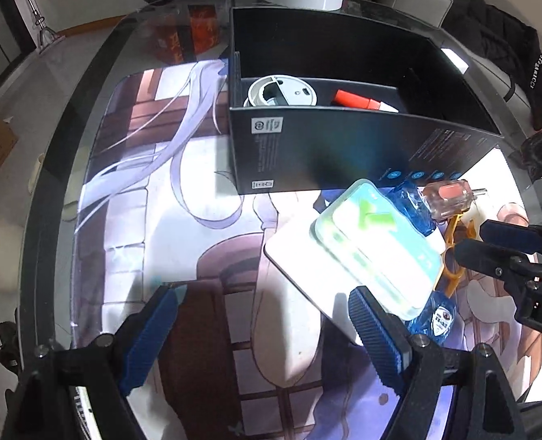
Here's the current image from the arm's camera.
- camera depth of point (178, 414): 10 cm
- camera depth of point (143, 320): 8 cm
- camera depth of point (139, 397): 11 cm
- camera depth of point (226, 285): 14 cm
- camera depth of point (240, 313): 13 cm
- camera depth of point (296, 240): 15 cm
